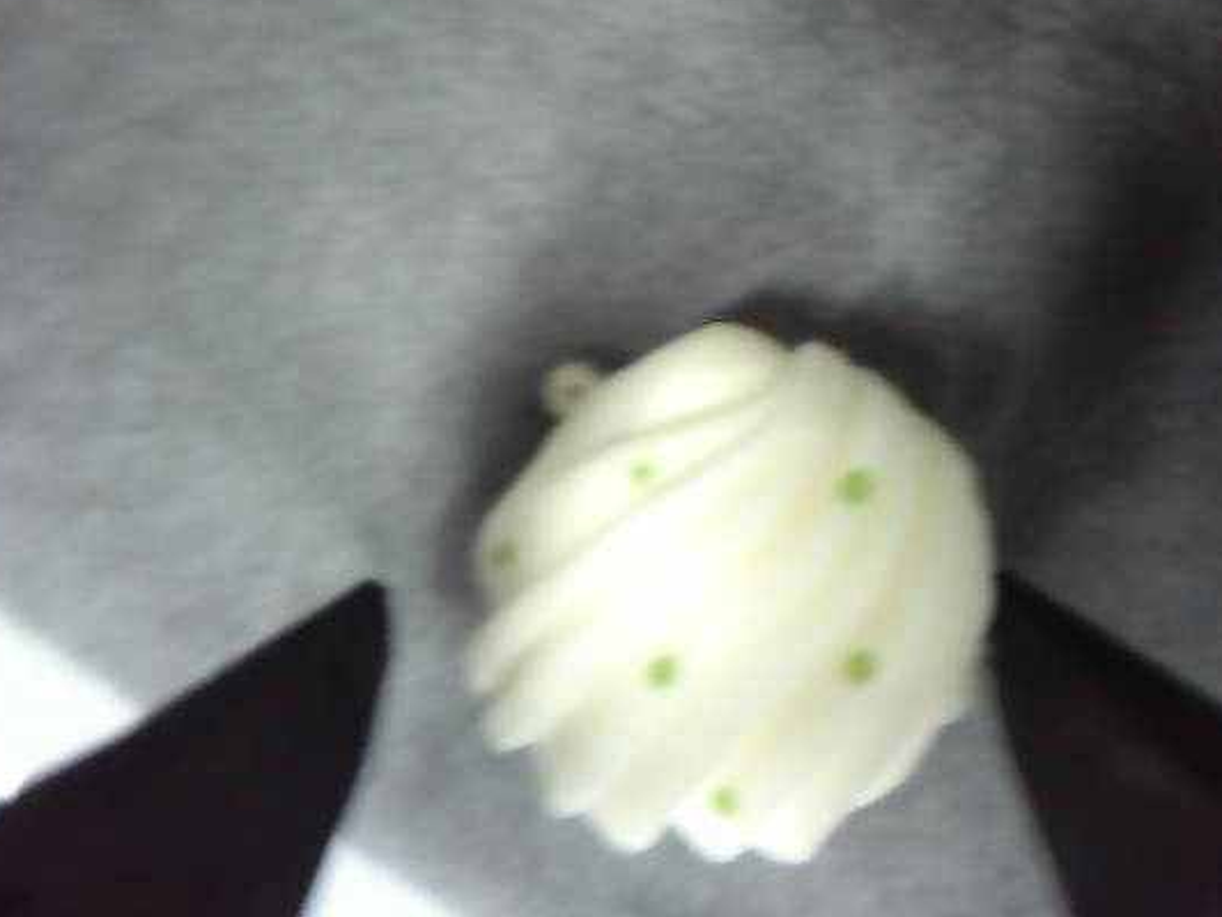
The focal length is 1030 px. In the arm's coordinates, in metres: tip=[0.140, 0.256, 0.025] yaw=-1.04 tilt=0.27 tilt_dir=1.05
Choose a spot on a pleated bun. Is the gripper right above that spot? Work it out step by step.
Pleated bun: at (736, 587)
Going straight down, the gripper lands at: (692, 613)
Gap right in the image ~ 0.007 m
Gap up in the image ~ 0.011 m
Image right, in the arm's axes = (cos(yaw), sin(yaw)) = (cos(-1.04), sin(-1.04)) = (0.506, -0.862)
Image up, in the arm's axes = (-sin(yaw), cos(yaw)) = (0.862, 0.506)
Move = gap right * image right + gap up * image up = 0.007 * (0.506, -0.862) + 0.011 * (0.862, 0.506) = (0.013, 0.000) m
New position = tip + move = (0.140, 0.256) + (0.013, 0.000) = (0.153, 0.256) m
Length of the move = sqrt(0.013**2 + 0.000**2) = 0.013 m
Lined up (within 0.02 m)? 0.013 < 0.02, so yes
